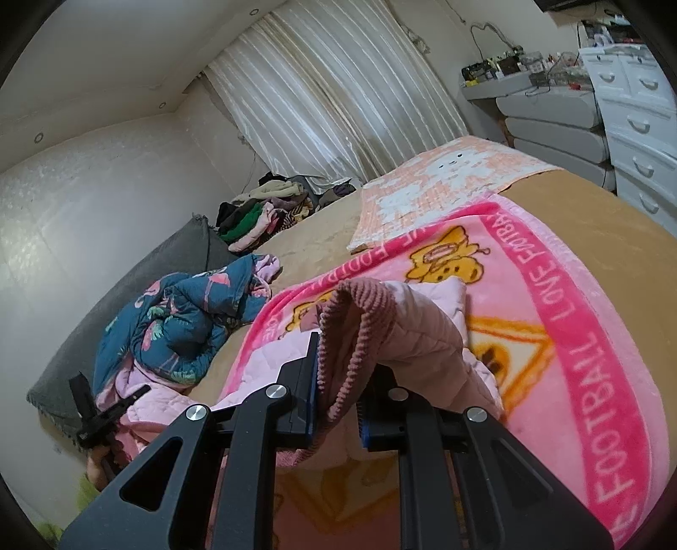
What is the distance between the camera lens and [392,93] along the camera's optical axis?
209.0cm

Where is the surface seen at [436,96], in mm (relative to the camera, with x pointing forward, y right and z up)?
(2008, 1006, 1827)

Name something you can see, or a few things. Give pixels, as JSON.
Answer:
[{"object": "blanket", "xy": [583, 338]}]

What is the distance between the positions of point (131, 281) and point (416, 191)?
189.4 cm

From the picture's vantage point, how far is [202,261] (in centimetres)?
196.4

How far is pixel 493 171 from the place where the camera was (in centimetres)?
73.9

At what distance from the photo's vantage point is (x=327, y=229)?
54.13 inches

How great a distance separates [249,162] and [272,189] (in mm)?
675

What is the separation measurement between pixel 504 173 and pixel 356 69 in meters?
2.184

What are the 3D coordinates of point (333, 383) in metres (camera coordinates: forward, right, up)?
(0.084, -0.001, -0.036)

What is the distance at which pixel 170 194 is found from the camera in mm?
2117

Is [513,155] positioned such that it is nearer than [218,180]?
Yes

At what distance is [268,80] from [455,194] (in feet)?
8.172

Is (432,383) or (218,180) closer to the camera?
(432,383)

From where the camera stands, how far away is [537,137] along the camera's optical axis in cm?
118.9

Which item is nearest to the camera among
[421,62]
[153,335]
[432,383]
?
[432,383]

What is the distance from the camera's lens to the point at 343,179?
258.5 cm

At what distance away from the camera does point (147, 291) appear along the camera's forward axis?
1028 mm
